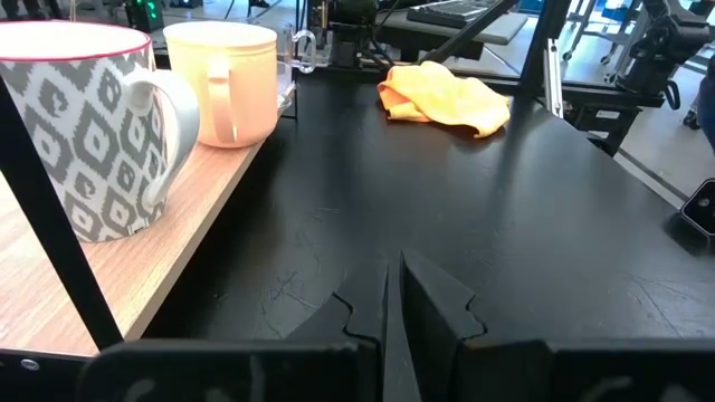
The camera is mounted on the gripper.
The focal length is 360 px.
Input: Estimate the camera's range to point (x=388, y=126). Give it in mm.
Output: 517 mm
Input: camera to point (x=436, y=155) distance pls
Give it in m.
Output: 0.452 m
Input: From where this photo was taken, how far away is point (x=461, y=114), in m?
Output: 0.541 m
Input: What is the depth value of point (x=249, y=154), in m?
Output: 0.296 m
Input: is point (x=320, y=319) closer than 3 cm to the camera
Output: nope
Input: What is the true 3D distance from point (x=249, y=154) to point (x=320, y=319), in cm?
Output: 24.6 cm
